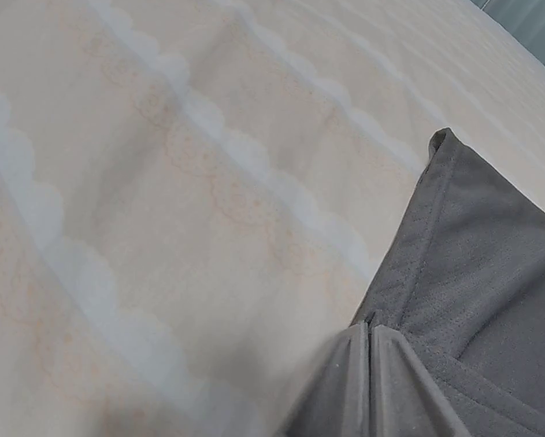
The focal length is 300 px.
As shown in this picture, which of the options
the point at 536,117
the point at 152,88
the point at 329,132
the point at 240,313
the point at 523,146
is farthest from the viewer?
the point at 536,117

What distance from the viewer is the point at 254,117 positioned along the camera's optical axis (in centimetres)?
14.4

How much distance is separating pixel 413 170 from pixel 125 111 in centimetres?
15.0

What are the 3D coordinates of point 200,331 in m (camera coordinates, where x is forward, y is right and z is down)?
(0.096, -0.024, 0.035)

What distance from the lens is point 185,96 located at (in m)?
0.136

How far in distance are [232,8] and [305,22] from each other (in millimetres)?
60

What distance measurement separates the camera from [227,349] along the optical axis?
3.74 inches

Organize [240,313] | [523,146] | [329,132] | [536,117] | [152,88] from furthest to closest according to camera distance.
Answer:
1. [536,117]
2. [523,146]
3. [329,132]
4. [152,88]
5. [240,313]

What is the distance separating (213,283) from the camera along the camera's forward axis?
0.104 metres

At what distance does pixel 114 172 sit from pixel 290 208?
0.070m

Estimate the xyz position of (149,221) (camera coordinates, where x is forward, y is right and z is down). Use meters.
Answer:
(0.107, -0.043, 0.002)

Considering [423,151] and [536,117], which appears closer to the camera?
[423,151]

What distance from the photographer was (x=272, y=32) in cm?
18.5

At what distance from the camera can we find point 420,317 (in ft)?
0.341

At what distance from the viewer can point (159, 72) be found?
0.451ft

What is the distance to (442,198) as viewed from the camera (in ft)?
0.454

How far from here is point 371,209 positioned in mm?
137

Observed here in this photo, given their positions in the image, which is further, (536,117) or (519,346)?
(536,117)

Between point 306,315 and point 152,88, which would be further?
point 152,88

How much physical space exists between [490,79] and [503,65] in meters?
0.176

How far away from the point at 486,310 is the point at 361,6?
0.326 meters

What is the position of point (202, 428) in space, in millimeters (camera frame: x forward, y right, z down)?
(82, -24, 60)

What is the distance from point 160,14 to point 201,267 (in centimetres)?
15.5
